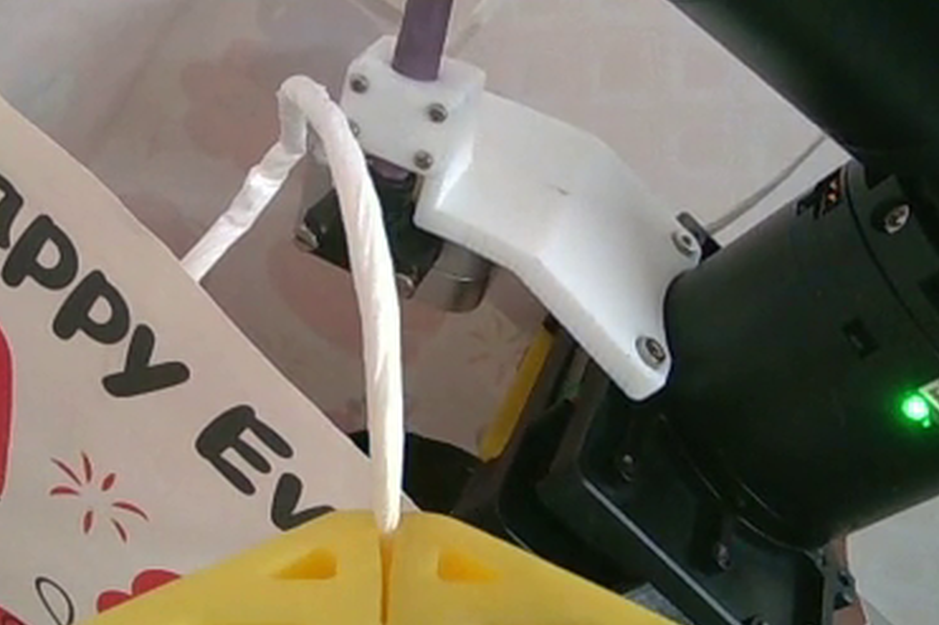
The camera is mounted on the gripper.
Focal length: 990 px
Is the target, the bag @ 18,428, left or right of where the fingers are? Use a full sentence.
In this image, the bag @ 18,428 sits on the gripper's left.
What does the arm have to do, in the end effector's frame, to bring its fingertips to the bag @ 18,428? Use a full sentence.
The TCP reaches the bag @ 18,428 after a tool-frame translation of 2.9 inches left, 2.0 inches down and 3.2 inches forward.
